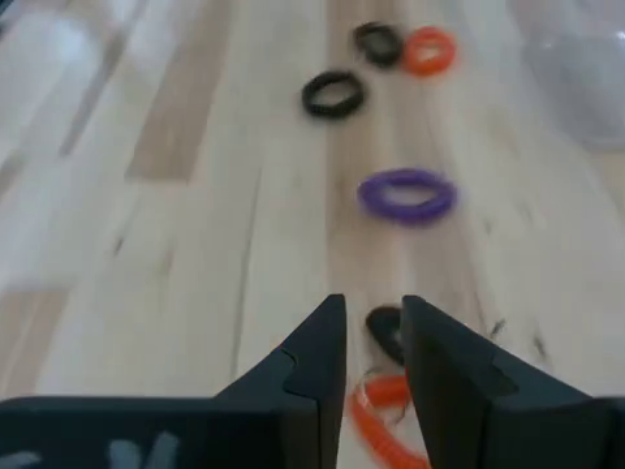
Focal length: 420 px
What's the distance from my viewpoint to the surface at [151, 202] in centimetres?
26.8

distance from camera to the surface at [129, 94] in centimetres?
33.9

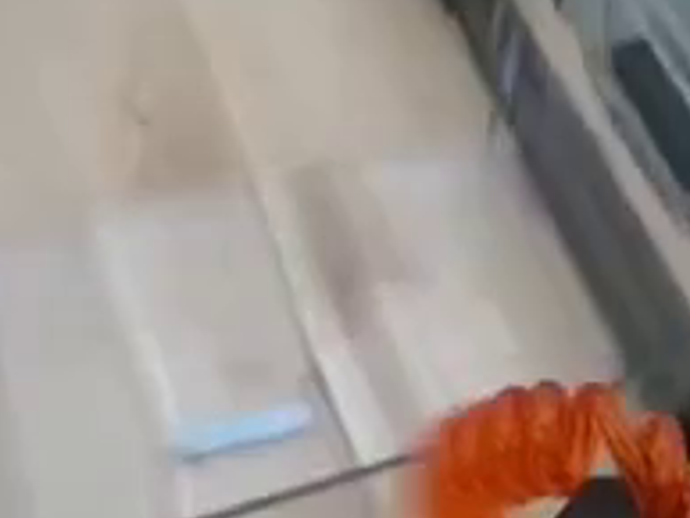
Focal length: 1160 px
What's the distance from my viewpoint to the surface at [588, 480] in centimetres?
10.4

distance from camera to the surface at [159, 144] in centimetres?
41.6

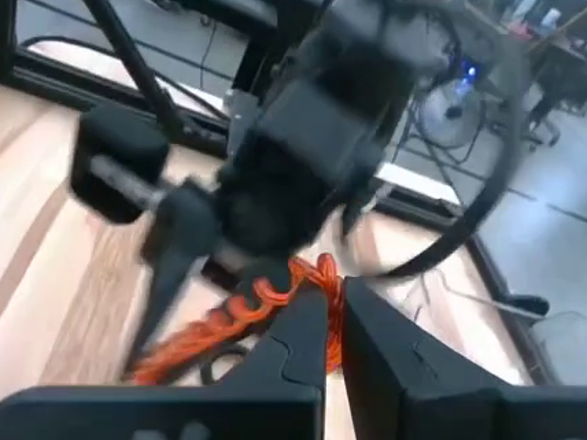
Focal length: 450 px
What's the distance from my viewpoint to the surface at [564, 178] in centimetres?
389.0

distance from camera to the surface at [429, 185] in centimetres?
81.5

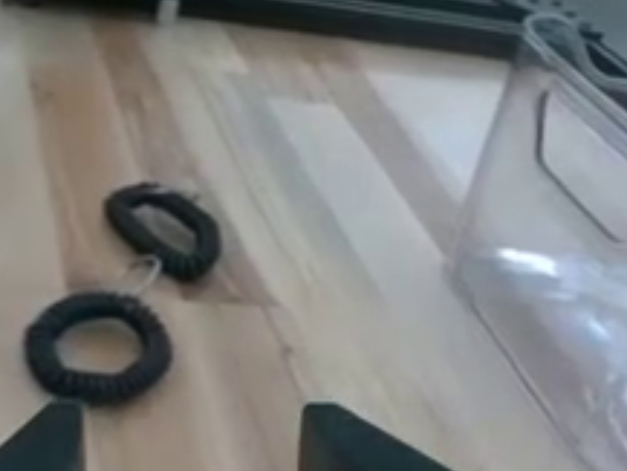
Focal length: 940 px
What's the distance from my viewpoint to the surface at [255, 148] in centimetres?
46.8

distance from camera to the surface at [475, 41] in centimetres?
68.2

